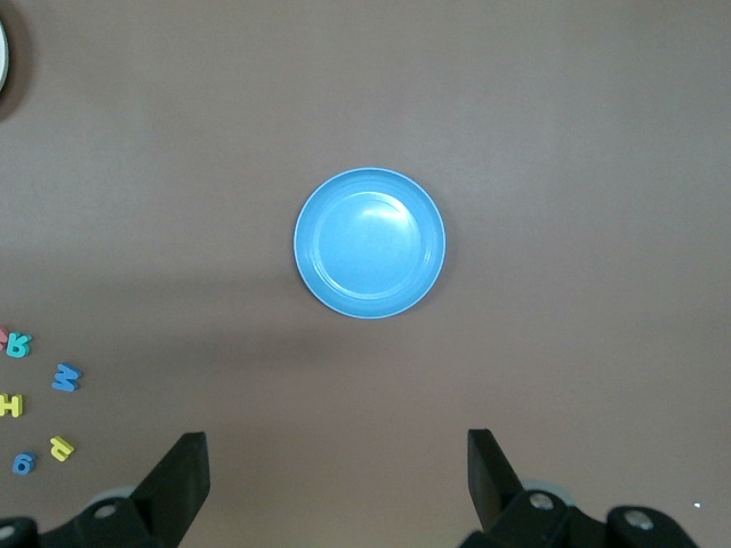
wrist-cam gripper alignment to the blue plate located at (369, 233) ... 0.7 inches to the right; 2.6 inches up
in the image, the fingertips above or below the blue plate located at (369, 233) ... below
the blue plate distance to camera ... 23.3 inches
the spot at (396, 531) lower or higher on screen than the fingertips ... lower
